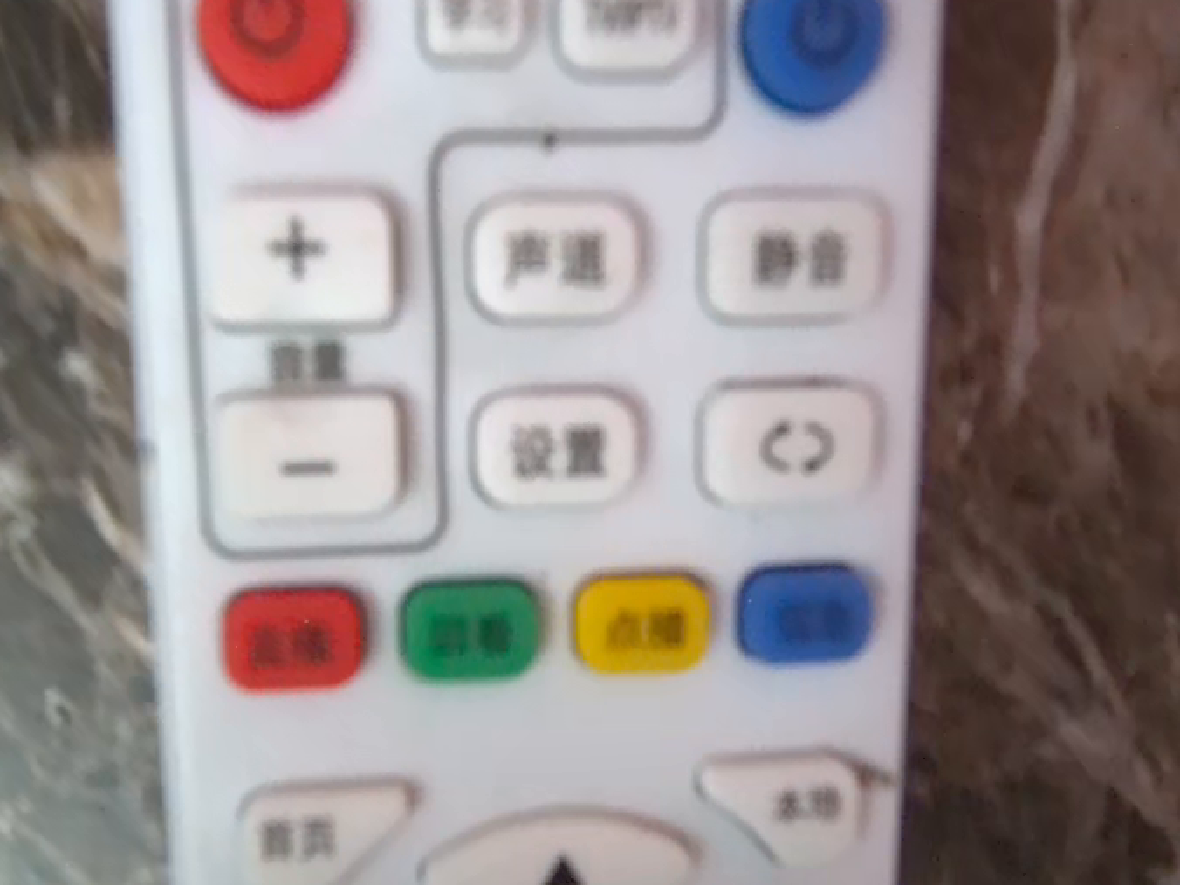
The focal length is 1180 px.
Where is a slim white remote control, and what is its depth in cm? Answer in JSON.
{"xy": [531, 37], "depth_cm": 6.5}
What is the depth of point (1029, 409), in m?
0.129
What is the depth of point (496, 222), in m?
0.066
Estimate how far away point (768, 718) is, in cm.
7.3
